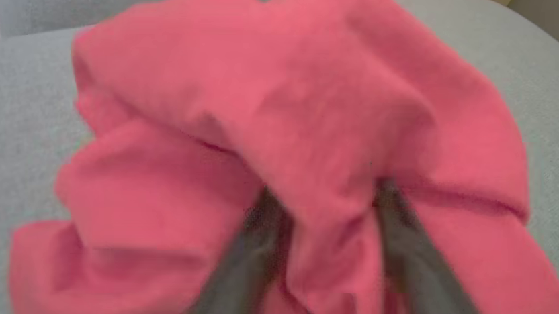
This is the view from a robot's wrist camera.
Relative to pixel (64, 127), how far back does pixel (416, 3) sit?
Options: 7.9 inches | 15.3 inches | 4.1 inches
7.9 inches
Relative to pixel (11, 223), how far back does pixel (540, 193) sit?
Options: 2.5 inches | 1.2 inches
2.5 inches
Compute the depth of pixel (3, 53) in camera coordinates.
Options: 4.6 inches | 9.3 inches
9.3 inches
